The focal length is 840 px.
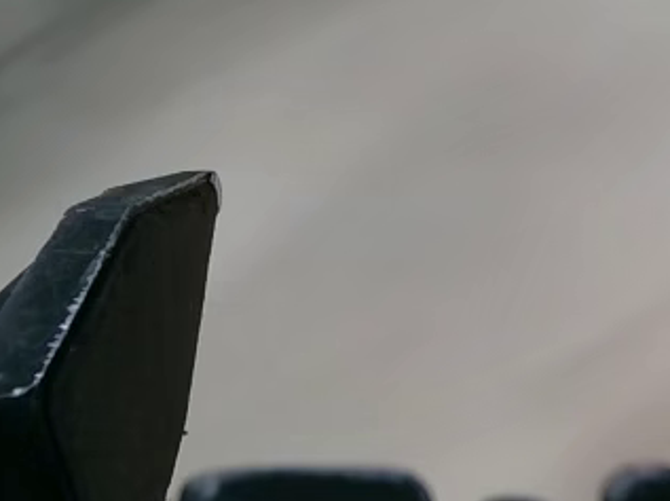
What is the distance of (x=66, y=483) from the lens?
6.5cm

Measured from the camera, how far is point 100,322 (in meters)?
0.07

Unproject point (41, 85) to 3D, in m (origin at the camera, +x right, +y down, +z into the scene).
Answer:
(-0.110, -0.063, 0.323)

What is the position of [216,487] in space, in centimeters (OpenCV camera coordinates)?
(-0.7, 1.5, 5.5)

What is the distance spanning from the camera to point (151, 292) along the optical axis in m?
0.08

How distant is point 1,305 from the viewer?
2.76 inches

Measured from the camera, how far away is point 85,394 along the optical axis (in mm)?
67

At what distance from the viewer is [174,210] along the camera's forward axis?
88 mm

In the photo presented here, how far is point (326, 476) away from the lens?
0.183 feet

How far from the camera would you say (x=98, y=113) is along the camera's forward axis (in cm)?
31.0

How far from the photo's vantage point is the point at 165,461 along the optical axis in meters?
0.08
